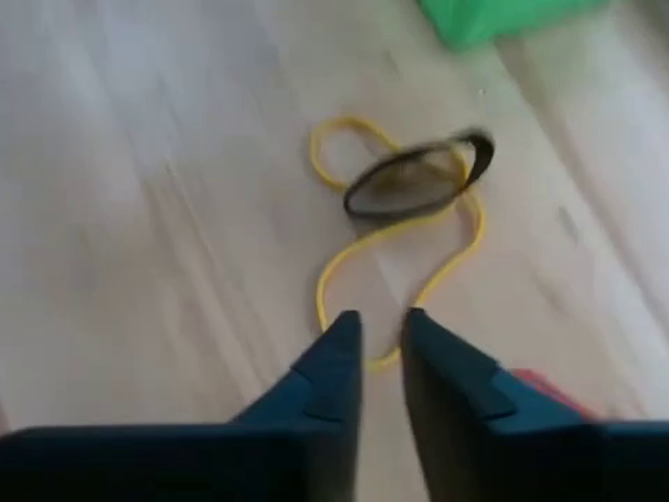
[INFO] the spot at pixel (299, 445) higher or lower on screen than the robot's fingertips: lower
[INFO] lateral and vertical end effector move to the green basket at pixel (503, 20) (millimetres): right by 52, up by 78
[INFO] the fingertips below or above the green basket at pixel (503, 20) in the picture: below
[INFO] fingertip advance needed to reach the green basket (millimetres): 101
